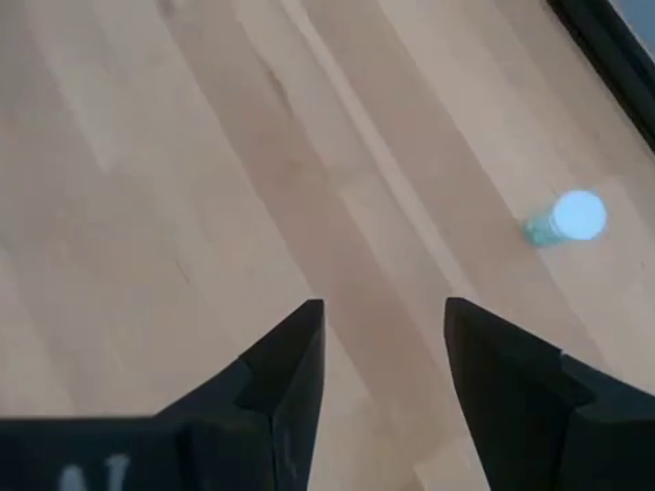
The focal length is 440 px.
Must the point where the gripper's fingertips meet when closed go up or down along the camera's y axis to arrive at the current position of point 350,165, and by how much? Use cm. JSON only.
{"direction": "up", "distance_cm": 7.3}

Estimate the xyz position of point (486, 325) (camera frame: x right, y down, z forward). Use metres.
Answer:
(0.032, 0.016, 0.087)

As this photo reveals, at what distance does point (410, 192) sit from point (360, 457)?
0.584 feet

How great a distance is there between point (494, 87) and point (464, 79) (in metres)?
0.021

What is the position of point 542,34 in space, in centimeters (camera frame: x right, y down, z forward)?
(14.9, -14.6, 29.5)

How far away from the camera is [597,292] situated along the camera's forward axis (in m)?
0.274

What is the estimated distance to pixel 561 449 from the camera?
0.059 meters

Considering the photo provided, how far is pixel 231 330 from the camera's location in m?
0.308

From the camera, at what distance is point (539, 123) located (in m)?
0.289

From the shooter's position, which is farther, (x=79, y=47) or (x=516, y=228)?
(x=79, y=47)

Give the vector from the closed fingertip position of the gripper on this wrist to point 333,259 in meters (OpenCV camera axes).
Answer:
(-0.012, -0.008, 0.193)

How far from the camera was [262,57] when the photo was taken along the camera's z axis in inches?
12.78

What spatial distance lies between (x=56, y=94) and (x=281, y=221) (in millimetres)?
206

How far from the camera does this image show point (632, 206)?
0.903 ft

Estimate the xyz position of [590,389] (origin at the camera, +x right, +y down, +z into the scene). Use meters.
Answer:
(0.038, 0.021, 0.061)

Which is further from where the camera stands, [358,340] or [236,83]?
[236,83]

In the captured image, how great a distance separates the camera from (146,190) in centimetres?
32.8

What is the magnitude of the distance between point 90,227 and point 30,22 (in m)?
0.176

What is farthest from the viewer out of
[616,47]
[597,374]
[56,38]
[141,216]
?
[56,38]

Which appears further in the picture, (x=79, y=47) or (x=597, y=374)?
(x=79, y=47)

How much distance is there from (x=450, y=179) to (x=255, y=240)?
14.1 centimetres

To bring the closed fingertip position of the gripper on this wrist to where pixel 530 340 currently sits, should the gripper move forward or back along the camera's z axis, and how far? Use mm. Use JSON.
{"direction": "back", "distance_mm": 30}

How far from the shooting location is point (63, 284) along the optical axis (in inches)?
13.03

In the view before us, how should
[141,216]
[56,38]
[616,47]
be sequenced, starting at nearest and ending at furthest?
[616,47] < [141,216] < [56,38]

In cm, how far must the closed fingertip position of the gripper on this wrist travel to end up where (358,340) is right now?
19.1

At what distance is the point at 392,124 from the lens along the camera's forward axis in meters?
0.305

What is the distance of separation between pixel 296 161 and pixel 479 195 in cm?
12.8
